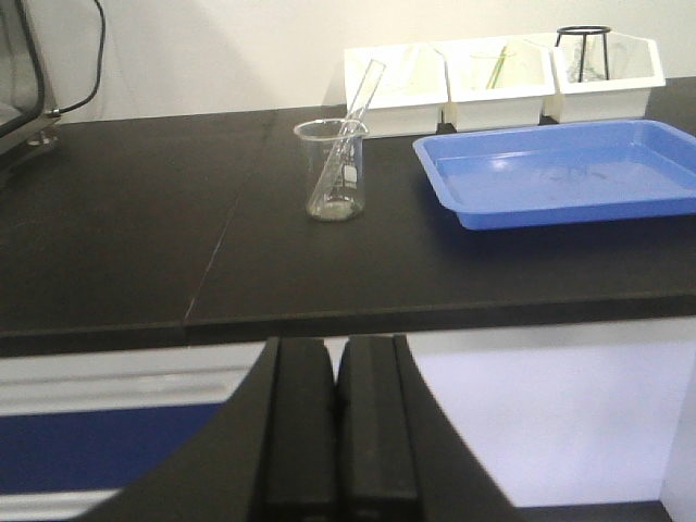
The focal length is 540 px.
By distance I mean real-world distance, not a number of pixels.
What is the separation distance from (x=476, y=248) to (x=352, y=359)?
1.393 feet

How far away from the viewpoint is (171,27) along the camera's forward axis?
1044mm

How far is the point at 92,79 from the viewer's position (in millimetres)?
1081

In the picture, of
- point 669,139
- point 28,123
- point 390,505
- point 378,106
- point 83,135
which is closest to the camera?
point 390,505

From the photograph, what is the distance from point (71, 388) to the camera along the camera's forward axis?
1.626ft

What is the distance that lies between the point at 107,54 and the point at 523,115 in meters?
0.81

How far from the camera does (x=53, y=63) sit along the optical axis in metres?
1.06

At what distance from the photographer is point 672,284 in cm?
43.1

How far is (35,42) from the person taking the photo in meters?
0.95

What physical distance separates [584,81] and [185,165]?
0.66 meters

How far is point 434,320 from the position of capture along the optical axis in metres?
0.43

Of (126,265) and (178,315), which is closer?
(178,315)

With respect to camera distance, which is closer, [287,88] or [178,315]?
[178,315]

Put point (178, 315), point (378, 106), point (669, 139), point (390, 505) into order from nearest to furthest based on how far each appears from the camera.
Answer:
point (390, 505) → point (178, 315) → point (669, 139) → point (378, 106)

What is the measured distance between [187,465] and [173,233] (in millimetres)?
550

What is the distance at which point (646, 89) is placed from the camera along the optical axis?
79.0 cm

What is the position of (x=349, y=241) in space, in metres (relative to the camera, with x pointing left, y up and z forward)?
(-0.018, -0.001, 0.542)

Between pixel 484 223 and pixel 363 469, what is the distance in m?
0.47

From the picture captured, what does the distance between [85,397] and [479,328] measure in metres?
0.36

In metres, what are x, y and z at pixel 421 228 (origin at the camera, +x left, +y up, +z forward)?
(-0.093, 0.013, 0.553)

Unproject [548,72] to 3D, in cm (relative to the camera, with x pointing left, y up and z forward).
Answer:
(-32.6, 25.5, 80.0)

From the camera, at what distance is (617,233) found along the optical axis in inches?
19.93

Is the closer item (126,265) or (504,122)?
(126,265)
